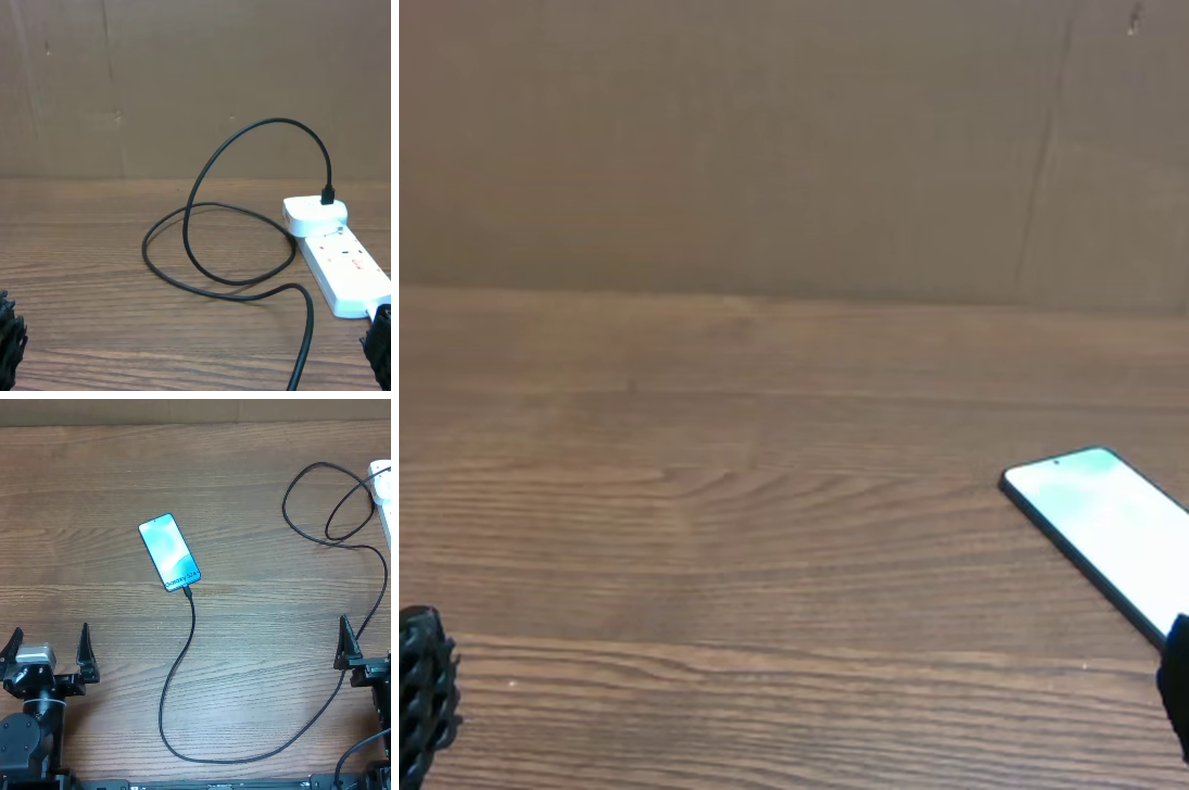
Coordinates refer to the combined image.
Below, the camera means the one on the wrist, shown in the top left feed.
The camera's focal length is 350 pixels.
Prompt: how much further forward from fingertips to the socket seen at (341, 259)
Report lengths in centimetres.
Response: About 23.9 cm

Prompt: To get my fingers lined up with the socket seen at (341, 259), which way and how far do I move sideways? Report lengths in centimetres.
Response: Right by 14.6 cm

